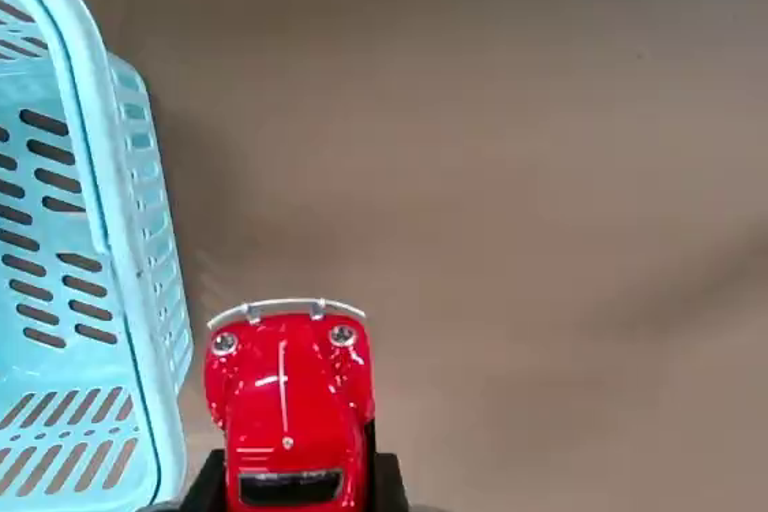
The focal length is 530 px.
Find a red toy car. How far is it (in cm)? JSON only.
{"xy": [287, 377], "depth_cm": 13.3}
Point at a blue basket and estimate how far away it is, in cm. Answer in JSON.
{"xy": [45, 340], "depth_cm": 46.2}
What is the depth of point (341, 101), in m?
0.401
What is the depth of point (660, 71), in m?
0.395
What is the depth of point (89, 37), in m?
0.226
